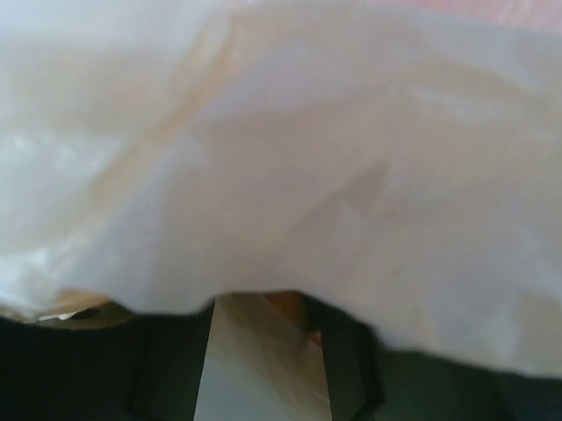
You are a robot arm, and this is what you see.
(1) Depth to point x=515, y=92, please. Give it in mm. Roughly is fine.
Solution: It's 171 mm away.
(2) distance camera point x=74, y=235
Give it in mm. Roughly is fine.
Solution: 145 mm.
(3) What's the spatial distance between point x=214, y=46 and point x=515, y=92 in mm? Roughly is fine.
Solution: My estimate is 151 mm.
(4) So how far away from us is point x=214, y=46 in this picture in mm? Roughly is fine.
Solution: It's 158 mm away.
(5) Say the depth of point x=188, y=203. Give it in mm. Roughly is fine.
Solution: Point x=188, y=203 sits about 142 mm away.
